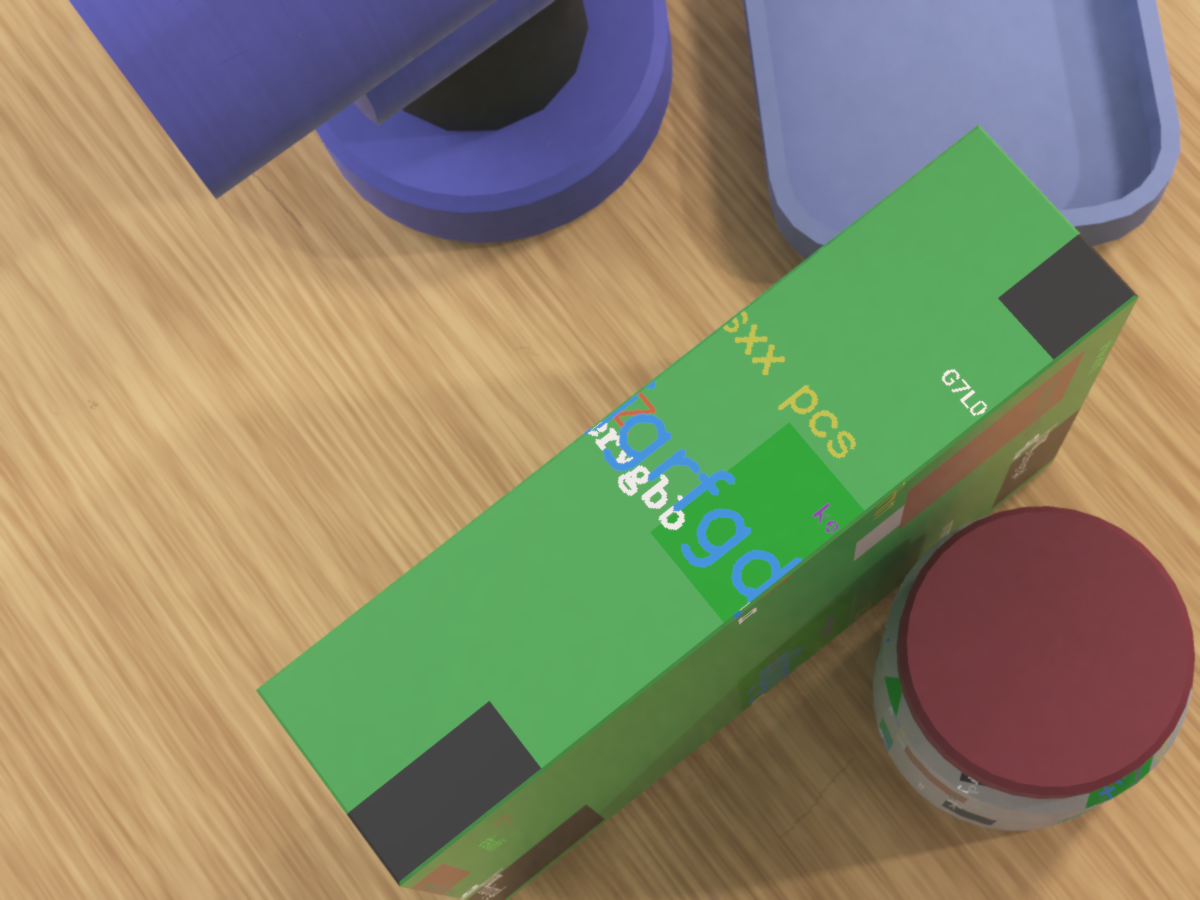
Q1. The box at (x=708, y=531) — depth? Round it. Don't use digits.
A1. Forty-six centimetres.

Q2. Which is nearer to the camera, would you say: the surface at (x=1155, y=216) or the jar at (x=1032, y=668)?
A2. The jar at (x=1032, y=668).

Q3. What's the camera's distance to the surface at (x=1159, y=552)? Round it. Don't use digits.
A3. Sixty-one centimetres.

